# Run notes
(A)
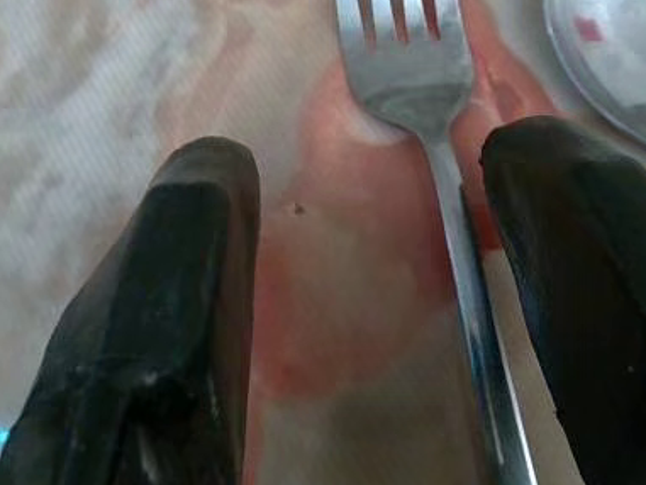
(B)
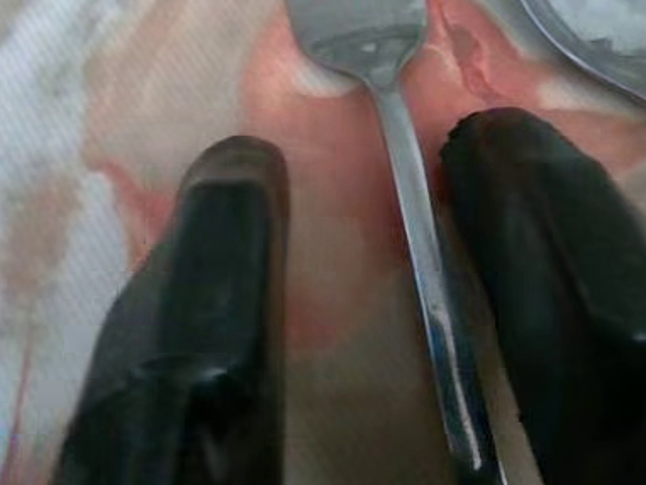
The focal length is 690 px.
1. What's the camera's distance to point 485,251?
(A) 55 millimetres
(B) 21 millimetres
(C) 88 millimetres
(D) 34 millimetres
(C)
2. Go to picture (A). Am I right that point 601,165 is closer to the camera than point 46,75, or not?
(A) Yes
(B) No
(A)
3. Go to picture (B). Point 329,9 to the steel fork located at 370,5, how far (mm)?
7 millimetres.
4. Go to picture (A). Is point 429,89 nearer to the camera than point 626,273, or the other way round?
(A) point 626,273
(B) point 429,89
(A)
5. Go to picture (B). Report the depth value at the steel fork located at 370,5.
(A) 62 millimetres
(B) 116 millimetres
(B)
